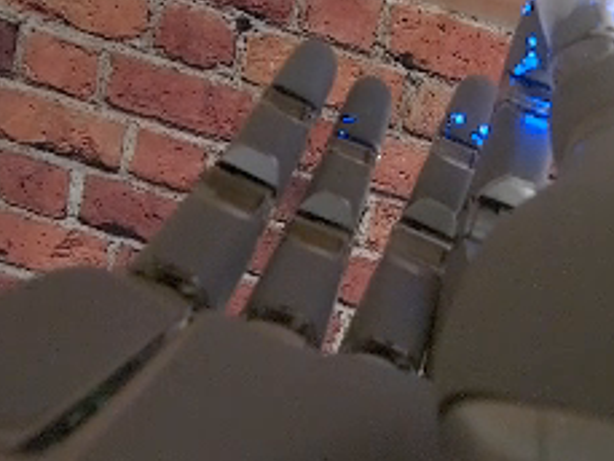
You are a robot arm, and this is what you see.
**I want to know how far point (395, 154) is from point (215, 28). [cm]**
23.6

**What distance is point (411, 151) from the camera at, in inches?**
26.6

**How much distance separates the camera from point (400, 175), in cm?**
68.2

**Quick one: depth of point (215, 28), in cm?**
68.7

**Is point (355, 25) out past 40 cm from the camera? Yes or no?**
Yes.

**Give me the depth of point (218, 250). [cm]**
11.1

